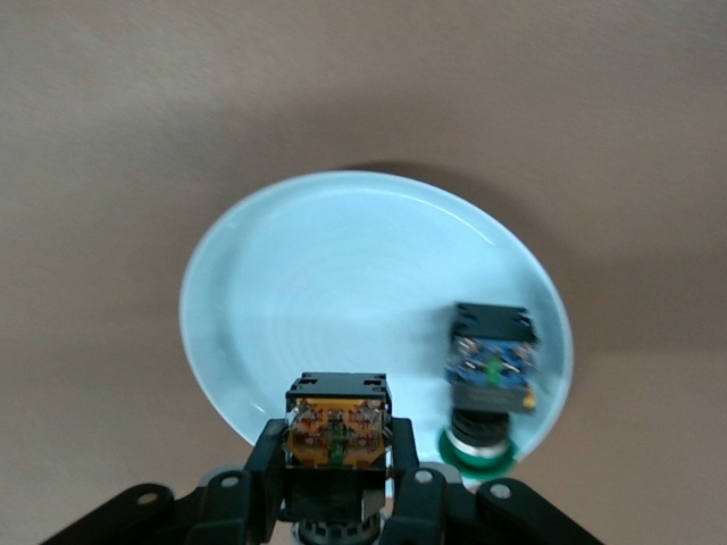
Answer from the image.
Query: For the surface at (602, 125) and the surface at (140, 372), whose distance to the camera is larger?
Result: The surface at (140, 372).
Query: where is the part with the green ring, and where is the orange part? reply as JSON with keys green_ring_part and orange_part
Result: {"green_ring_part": "on the plate", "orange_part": "between the gripper fingers"}
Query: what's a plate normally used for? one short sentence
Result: A plate is normally used for serving or holding food.
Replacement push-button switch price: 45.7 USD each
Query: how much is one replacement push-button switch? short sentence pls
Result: One replacement push-button switch costs 45.7 USD.
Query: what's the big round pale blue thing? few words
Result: A plate
Query: The blue plate at (341, 285) or the blue switch at (491, 361): which one is nearer the camera?
Result: The blue switch.
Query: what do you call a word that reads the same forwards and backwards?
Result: A palindrome
